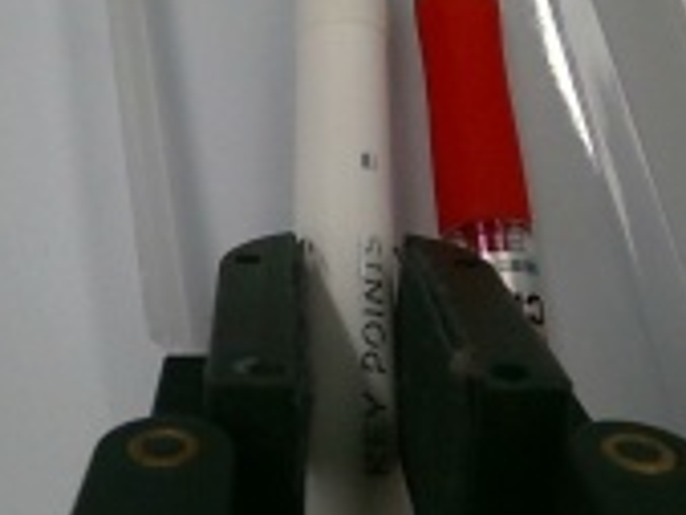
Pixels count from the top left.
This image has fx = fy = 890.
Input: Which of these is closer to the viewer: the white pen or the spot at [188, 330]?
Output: white pen
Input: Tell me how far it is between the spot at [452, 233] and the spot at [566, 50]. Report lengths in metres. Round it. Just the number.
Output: 0.05
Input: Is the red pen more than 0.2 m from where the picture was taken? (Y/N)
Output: N.
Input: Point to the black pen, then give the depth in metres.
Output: Not in the image.
